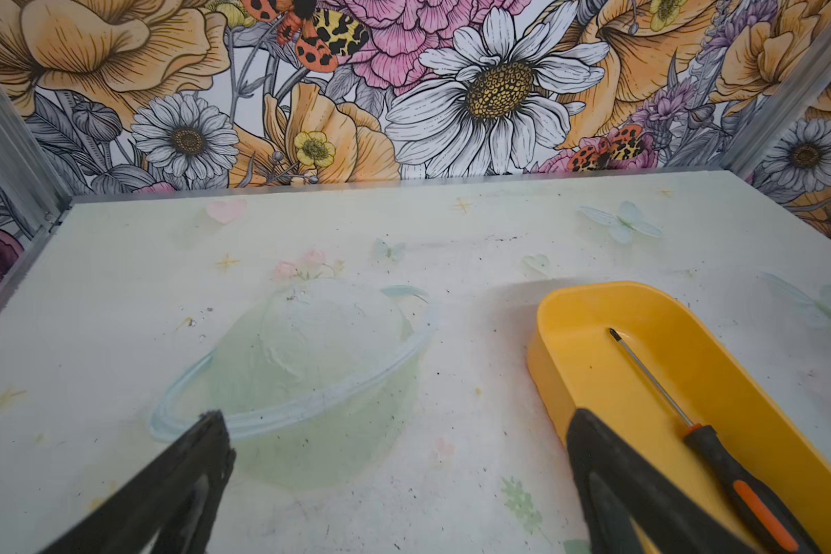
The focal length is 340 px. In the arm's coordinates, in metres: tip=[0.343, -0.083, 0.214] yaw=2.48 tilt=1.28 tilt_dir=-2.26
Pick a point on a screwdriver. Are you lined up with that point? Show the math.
Screwdriver: pixel (692, 429)
Where the gripper would land if lowered straight down: (378, 548)
Error right in the image ≈ 0.275 m
Error up in the image ≈ 0.076 m
Image right, in the arm's axes = (cos(yaw), sin(yaw)) = (cos(2.48), sin(2.48)) = (-0.789, 0.614)
Image up, in the arm's axes = (-sin(yaw), cos(yaw)) = (-0.614, -0.789)
Move = error right * image right + error up * image up = 0.275 * (-0.789, 0.614) + 0.076 * (-0.614, -0.789) = (-0.264, 0.109) m
Goal = tip + move = (0.343, -0.083) + (-0.264, 0.109) = (0.079, 0.026) m
Length of the move = sqrt((-0.264)^2 + 0.109^2) = 0.286 m
Lined up (within 0.02 m)? 0.286 >= 0.02, so no
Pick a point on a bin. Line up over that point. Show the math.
Bin: pixel (558, 364)
Where the gripper would land if lowered straight down: (378, 548)
Error right in the image ≈ 0.140 m
Error up in the image ≈ 0.103 m
Image right, in the arm's axes = (cos(yaw), sin(yaw)) = (cos(2.48), sin(2.48)) = (-0.789, 0.614)
Image up, in the arm's axes = (-sin(yaw), cos(yaw)) = (-0.614, -0.789)
Move = error right * image right + error up * image up = 0.140 * (-0.789, 0.614) + 0.103 * (-0.614, -0.789) = (-0.174, 0.005) m
Goal = tip + move = (0.343, -0.083) + (-0.174, 0.005) = (0.169, -0.078) m
Length of the move = sqrt((-0.174)^2 + 0.005^2) = 0.174 m
Already lined up (within 0.02 m)? 0.174 >= 0.02, so no
